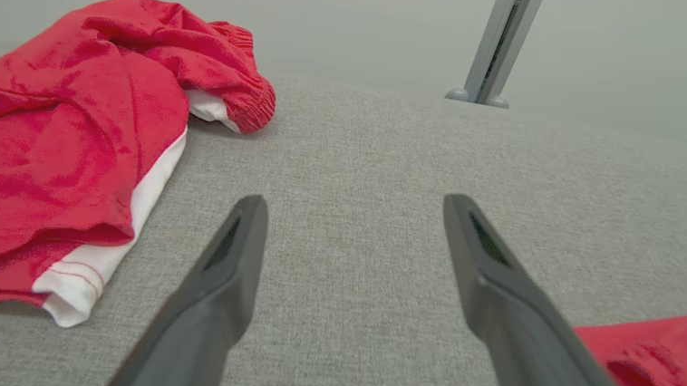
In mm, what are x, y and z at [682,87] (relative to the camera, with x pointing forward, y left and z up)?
(727, -588, 183)

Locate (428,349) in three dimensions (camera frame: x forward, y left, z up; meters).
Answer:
(0.178, -0.034, -0.063)

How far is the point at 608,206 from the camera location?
280 millimetres

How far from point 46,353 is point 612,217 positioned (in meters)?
0.298

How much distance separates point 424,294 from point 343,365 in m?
0.052

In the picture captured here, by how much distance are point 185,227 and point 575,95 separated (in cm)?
74.1

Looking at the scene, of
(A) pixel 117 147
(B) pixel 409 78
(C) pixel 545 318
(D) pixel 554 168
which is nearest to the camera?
(C) pixel 545 318

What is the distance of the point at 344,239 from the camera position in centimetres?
21.8

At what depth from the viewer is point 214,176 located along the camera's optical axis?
0.787 ft

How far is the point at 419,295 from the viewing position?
19.8 centimetres

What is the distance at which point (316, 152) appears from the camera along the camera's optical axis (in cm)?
27.6

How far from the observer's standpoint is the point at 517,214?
0.840ft

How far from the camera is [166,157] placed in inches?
8.93

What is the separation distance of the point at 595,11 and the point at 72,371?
0.772 m

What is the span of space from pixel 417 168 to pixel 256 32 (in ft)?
1.651

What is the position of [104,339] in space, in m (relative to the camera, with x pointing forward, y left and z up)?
(0.163, 0.085, -0.052)

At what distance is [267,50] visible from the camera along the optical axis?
704 millimetres

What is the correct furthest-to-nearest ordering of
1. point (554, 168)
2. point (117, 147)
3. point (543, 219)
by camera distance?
point (554, 168) > point (543, 219) > point (117, 147)

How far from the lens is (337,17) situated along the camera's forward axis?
2.199 ft

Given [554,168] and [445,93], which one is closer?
[554,168]

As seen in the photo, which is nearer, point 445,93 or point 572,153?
point 572,153

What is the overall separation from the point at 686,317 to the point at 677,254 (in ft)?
0.206

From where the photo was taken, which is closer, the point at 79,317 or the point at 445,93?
the point at 79,317
